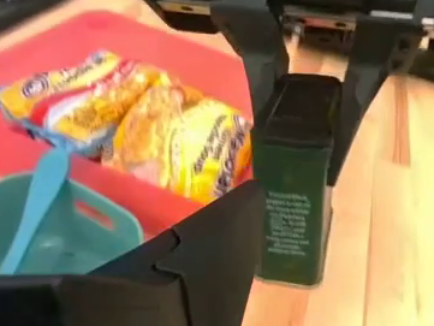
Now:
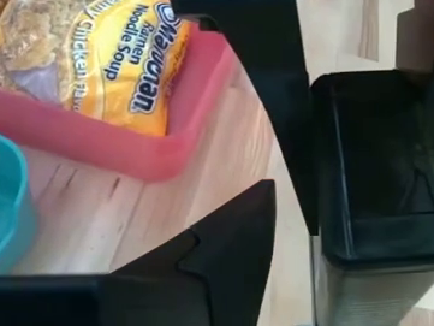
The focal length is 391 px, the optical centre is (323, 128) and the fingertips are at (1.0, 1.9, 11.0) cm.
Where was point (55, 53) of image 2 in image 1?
[159, 150]
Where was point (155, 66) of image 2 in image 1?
[230, 163]
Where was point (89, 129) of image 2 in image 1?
[181, 208]
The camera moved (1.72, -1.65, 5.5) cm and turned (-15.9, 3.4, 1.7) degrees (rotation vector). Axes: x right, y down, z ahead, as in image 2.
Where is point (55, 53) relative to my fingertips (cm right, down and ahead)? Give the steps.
In image 1: (159, 150)
Lens distortion: small
Corrected for the turn = (159, 150) rotated by (15.9, -3.4, -1.7) degrees = (126, 45)
Parallax in x = 126 - 55 = 71 px
Pixels from centre = 126 - 323 = -197 px
Depth = (focal length * move right - pixels from centre * move ahead) / parallax = (391 * 1.72 - (-197) * 5.5) / 71 = (672.52 - (-1083.5)) / 71 = 1756.02 / 71 = 24.7 cm
Right of the camera ≈ -17.2 cm
Down from the camera ≈ -4.8 cm
From the fingertips = (right, down, depth) - fingertips = (-17.2, -4.8, 24.7) - (1.0, 1.9, 11.0) = (-18.2, -6.7, 13.7) cm
If I closed now, would that point be between the fingertips? no
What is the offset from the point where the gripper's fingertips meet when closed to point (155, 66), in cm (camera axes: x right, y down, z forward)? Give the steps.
In image 1: (230, 163)
Lens distortion: small
Corrected for the turn = (230, 163) rotated by (15.9, -3.4, -1.7) degrees = (203, 56)
Parallax in x = 203 - 155 = 48 px
Pixels from centre = 203 - 323 = -120 px
Depth = (focal length * move right - pixels from centre * move ahead) / parallax = (391 * 1.72 - (-120) * 5.5) / 48 = (672.52 - (-660)) / 48 = 1332.52 / 48 = 27.8 cm
Right of the camera = (x - centre x) * depth / focal length = (155 - 323) * 27.8 / 391 = -11.9 cm
Down from the camera = (y - centre y) * depth / focal length = (66 - 128) * 27.8 / 391 = -4.4 cm
From the fingertips = (right, down, depth) - fingertips = (-11.9, -4.4, 27.8) - (1.0, 1.9, 11.0) = (-12.9, -6.3, 16.8) cm
If I closed now, would that point be between the fingertips? no
